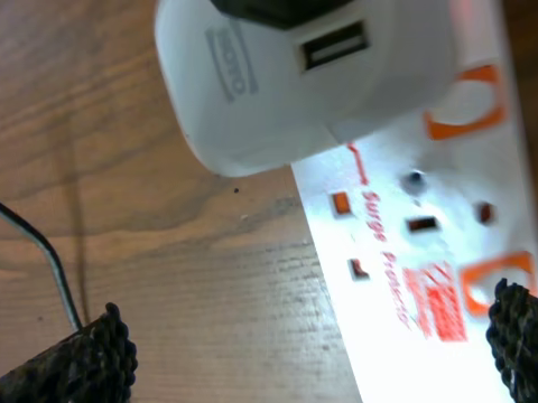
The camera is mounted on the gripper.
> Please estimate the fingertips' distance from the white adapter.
6.0 centimetres
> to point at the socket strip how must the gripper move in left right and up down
3.4 centimetres to the right, 3.0 centimetres up
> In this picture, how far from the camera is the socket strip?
10.3 centimetres
